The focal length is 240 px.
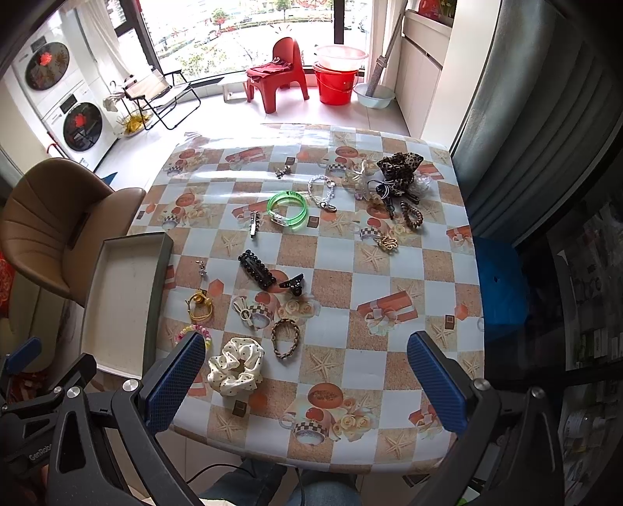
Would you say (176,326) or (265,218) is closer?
(176,326)

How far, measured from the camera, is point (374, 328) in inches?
14.33

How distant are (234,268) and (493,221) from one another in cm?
72.1

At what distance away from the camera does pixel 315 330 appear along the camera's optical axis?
368mm

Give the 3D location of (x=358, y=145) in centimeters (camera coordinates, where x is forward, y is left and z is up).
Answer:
(52.4, -12.8, 29.5)

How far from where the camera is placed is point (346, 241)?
0.429 m

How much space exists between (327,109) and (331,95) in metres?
0.123

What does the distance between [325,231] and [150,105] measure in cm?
203.7

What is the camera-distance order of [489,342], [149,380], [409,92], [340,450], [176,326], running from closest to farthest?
[149,380] → [340,450] → [176,326] → [489,342] → [409,92]

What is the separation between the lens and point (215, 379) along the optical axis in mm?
300

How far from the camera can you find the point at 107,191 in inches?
27.97

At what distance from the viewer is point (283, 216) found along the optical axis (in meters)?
0.443

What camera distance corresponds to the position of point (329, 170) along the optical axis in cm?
50.1

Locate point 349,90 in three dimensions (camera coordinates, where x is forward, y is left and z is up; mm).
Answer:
(1435, -335, 1322)

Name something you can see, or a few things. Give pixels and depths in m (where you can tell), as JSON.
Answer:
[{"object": "pastel bead bracelet", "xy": [196, 327]}, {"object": "silver chain", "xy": [322, 192]}, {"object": "braided band", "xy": [285, 338]}, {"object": "white dotted scrunchie", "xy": [235, 368], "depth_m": 0.325}, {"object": "leopard scrunchie", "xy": [400, 166], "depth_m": 0.444}, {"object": "black beaded clip", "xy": [256, 268], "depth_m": 0.408}]

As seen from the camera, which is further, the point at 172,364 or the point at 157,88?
the point at 157,88

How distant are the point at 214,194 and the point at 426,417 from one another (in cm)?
60.0

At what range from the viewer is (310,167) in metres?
0.506
